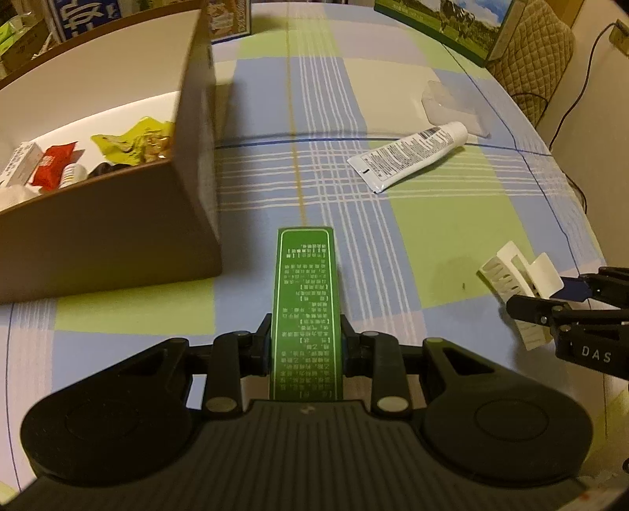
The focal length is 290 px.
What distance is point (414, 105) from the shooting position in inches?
12.13

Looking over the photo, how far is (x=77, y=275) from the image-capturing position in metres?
0.15

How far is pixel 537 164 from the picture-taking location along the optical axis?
0.954ft

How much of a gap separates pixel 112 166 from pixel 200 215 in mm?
132

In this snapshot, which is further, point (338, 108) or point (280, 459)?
point (338, 108)

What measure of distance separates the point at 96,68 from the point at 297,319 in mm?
342

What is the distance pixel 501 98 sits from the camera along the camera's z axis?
0.35 m

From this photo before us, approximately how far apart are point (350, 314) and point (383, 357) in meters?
0.11

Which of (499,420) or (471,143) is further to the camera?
(471,143)

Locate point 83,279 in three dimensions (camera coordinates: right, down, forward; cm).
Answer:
(-15.5, 2.1, 15.9)

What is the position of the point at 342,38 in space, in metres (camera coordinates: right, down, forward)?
(0.056, -0.338, 0.380)

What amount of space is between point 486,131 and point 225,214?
329 mm

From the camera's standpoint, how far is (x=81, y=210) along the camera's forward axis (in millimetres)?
102

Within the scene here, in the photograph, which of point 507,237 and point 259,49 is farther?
point 259,49

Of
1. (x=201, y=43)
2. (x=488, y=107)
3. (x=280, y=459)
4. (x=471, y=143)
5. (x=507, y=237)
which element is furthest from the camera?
(x=488, y=107)

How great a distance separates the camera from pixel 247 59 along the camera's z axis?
0.33m

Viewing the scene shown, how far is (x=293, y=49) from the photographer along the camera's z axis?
0.35 m

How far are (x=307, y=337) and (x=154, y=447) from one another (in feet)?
0.29

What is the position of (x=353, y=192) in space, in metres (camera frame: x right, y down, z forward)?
(0.038, -0.048, 0.242)

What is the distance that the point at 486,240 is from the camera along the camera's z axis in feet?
0.75

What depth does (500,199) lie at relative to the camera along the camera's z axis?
0.834 ft

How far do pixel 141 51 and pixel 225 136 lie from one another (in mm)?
148

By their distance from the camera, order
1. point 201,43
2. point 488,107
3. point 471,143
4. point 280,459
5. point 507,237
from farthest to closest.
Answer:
point 488,107 > point 471,143 > point 507,237 > point 201,43 > point 280,459
